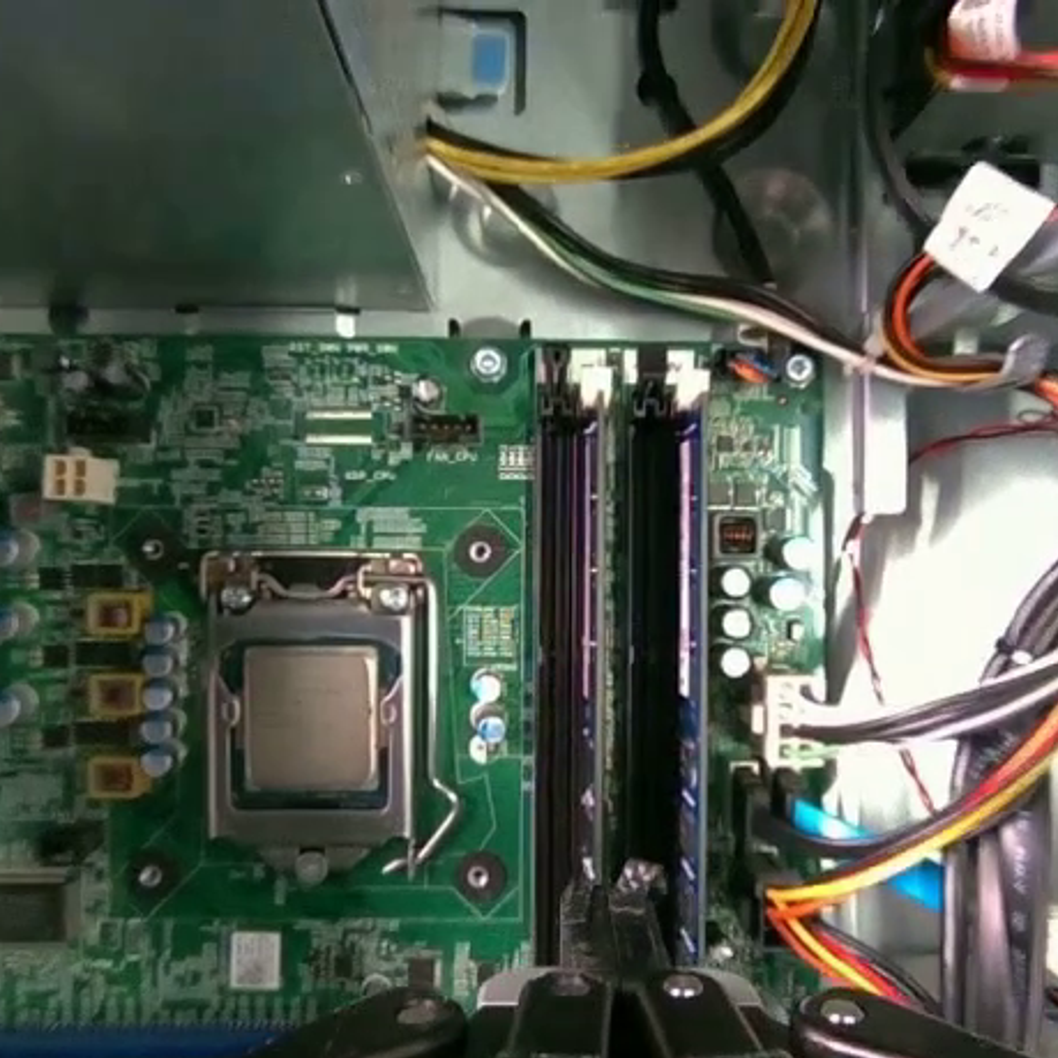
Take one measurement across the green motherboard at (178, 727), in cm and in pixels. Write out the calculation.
Physical span ≈ 15.9 cm
Edge pixels: (178, 337), (178, 1026)
Span in pixels = 1026 - 337 = 689 px
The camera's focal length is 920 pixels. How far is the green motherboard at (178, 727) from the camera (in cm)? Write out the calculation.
Depth = focal length * physical span / span in pixels = 920 * 15.9 / 689 = 21.2 cm
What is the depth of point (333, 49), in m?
0.11
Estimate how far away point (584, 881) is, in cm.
20.8
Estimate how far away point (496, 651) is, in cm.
21.2
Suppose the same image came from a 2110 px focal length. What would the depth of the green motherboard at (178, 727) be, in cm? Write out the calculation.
Depth = focal length * physical span / span in pixels = 2110 * 15.9 / 689 = 48.7 cm
